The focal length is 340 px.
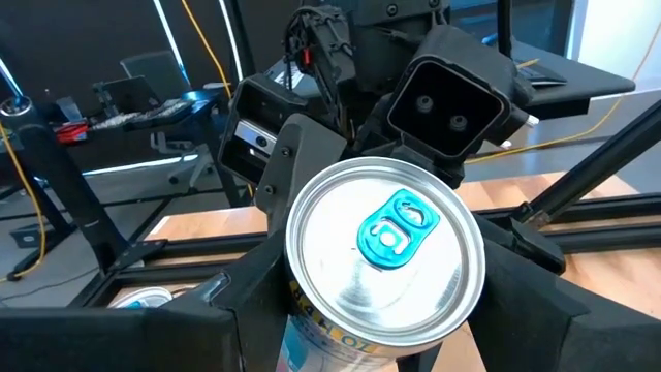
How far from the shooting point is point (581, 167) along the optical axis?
345 millimetres

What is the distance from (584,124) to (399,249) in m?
2.902

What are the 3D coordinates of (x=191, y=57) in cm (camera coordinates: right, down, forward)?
(-109.7, -102.4, 257.4)

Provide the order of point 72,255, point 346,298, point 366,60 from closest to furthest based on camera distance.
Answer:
point 346,298 → point 366,60 → point 72,255

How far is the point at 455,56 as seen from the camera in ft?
0.482

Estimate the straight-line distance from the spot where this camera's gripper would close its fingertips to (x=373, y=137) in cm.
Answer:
7.8

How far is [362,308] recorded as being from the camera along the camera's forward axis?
0.073 m

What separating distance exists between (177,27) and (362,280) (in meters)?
2.941

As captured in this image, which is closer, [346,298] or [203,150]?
[346,298]

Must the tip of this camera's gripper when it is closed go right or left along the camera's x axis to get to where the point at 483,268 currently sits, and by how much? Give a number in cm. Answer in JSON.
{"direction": "right", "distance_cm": 2.6}

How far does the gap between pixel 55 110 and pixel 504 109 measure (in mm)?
2327

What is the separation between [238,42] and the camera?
59.5cm

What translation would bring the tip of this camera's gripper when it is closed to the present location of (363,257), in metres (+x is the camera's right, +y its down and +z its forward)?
(-0.003, -0.003, -0.030)

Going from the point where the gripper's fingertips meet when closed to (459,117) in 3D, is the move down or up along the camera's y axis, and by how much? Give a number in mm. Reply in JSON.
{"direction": "up", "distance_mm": 53}

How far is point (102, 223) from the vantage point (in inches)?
65.94

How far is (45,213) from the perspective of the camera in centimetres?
217.1

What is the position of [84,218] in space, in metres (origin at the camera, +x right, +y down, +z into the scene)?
(-1.214, 0.141, 1.614)

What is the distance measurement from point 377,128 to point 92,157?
363.4 centimetres

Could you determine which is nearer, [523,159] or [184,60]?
[523,159]

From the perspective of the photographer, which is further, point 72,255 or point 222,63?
point 222,63

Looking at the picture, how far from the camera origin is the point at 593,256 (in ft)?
1.178

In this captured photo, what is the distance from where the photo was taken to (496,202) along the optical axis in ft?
1.528

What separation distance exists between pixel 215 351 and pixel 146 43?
9.895ft

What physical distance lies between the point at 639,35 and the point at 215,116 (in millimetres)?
2977

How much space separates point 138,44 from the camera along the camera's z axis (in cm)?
249.1

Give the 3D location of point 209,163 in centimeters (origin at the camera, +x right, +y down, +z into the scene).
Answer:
(-101.4, -21.1, 273.0)

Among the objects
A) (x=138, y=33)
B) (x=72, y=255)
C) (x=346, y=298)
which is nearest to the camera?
(x=346, y=298)
